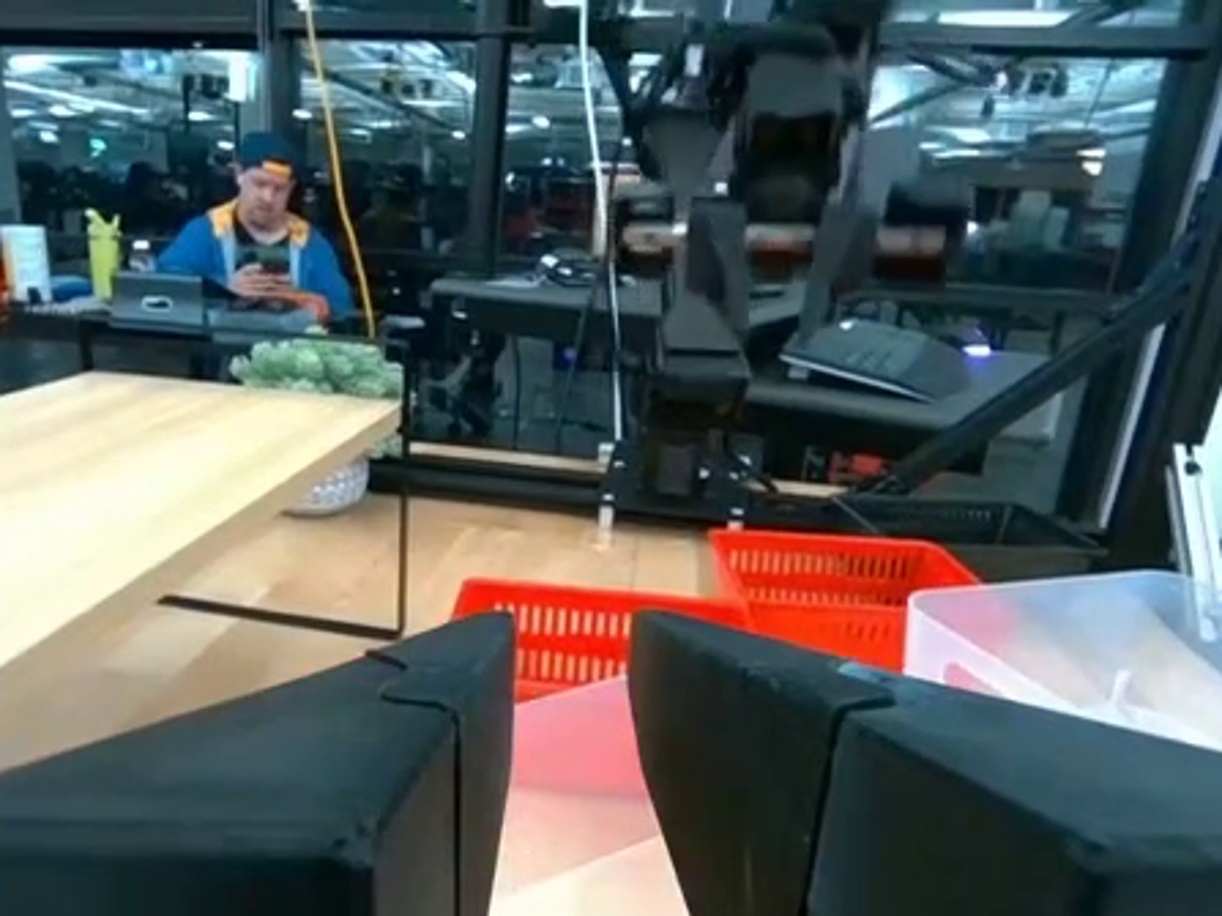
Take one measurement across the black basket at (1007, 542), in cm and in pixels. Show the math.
Real size ≈ 30.7 cm
Opposite edges: (760, 525), (1101, 549)
Apparent size = √((1101 - 760)² + (549 - 525)²) = 342 px
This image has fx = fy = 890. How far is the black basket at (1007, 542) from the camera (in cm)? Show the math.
Depth = focal length · real size / apparent size = 890 · 30.7 / 342 = 79.9 cm
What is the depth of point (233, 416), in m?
0.44
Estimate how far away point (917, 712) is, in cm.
6.1
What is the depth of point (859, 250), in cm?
46.1
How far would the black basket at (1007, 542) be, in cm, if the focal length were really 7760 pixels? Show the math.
Depth = focal length · real size / apparent size = 7760 · 30.7 / 342 = 696.6 cm
